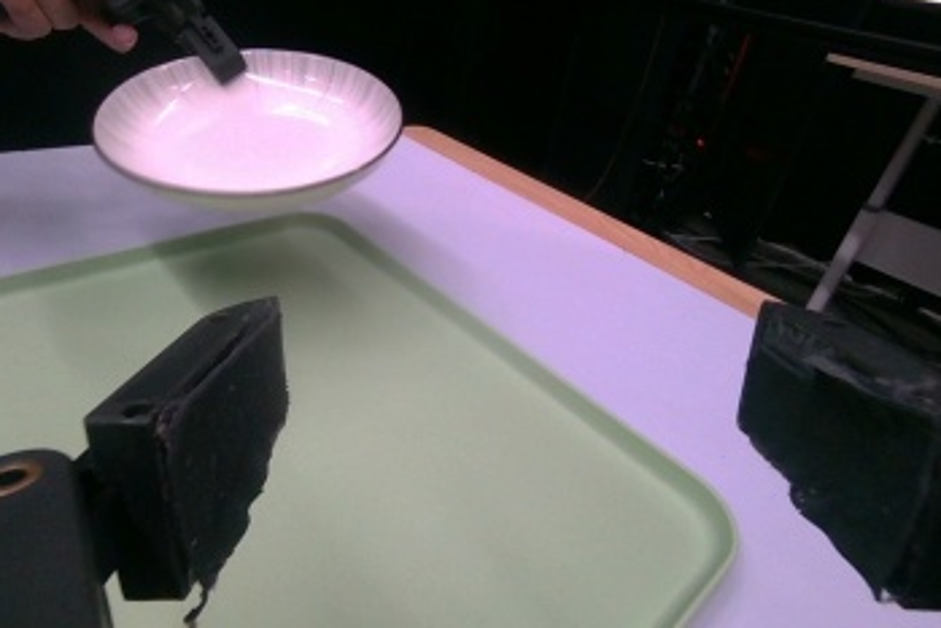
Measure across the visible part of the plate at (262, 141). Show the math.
Physical size ≈ 18.6 cm
Edge pixels: (93, 129), (400, 129)
Size in pixels = 400 - 93 = 307 px
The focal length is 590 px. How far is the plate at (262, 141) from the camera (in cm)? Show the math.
Depth = focal length · physical size / size in pixels = 590 · 18.6 / 307 = 35.7 cm
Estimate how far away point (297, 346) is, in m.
0.355
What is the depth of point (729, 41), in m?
2.120
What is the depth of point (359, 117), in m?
0.405
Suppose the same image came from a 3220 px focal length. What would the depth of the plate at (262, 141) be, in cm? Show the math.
Depth = focal length · physical size / size in pixels = 3220 · 18.6 / 307 = 195.1 cm
